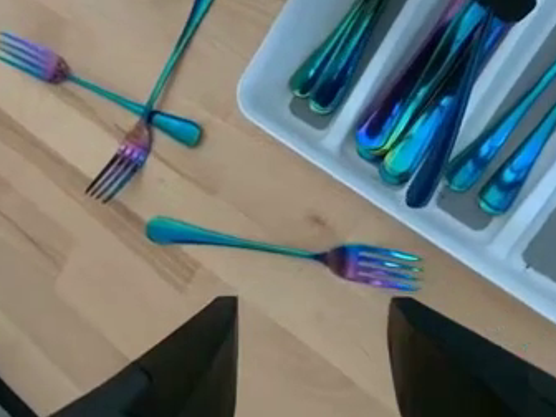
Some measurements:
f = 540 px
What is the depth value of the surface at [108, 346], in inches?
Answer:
16.1 inches
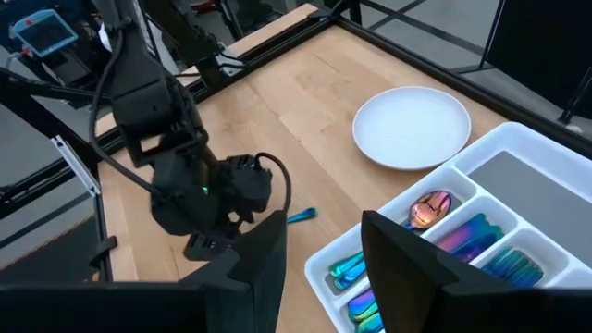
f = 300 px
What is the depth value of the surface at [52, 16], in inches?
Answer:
83.5 inches
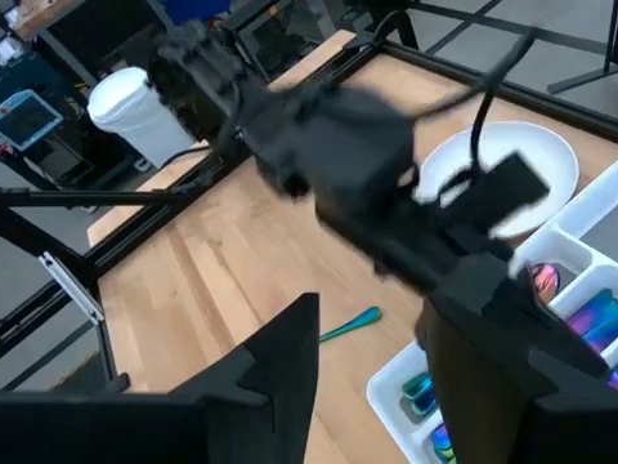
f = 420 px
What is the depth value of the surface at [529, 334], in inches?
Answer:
9.6 inches
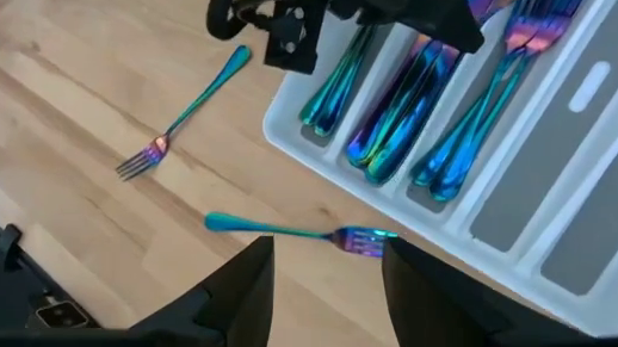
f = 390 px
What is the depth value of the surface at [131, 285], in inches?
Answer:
17.1 inches
